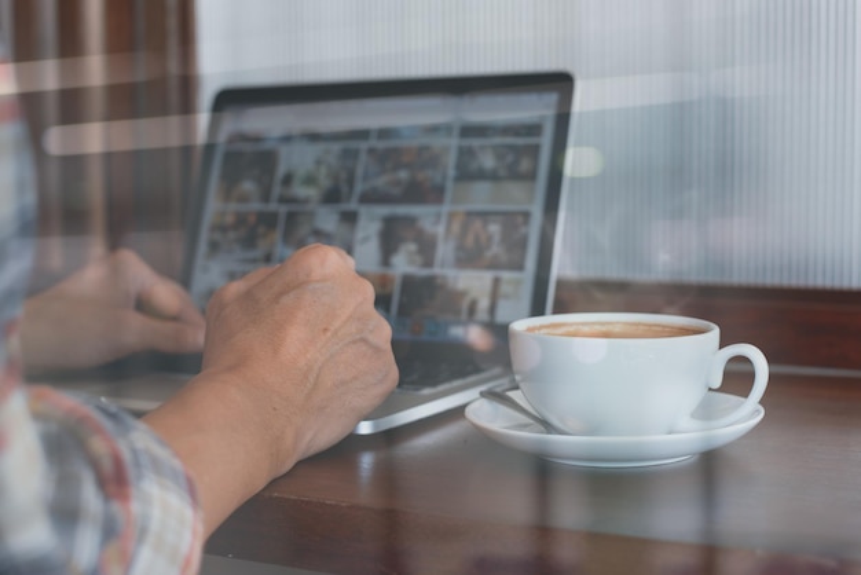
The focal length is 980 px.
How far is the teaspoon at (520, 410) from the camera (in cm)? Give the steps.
Opposite edges: (482, 390), (564, 433)
Real size parallel to the image plane ≈ 4.8 cm
Size in pixels = √((564 - 482)² + (433 - 390)²) = 93 px
Depth = focal length · real size / size in pixels = 980 · 4.8 / 93 = 50.6 cm
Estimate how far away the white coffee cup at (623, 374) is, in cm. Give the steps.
Opposite edges: (513, 372), (768, 372)
Real size parallel to the image plane ≈ 11.7 cm
Size in pixels = 768 - 513 = 255 px
Depth = focal length · real size / size in pixels = 980 · 11.7 / 255 = 45.0 cm
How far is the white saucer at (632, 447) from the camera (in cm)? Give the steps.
Opposite edges: (468, 421), (764, 413)
Real size parallel to the image plane ≈ 13.0 cm
Size in pixels = √((764 - 468)² + (421 - 413)²) = 296 px
Depth = focal length · real size / size in pixels = 980 · 13.0 / 296 = 43.0 cm
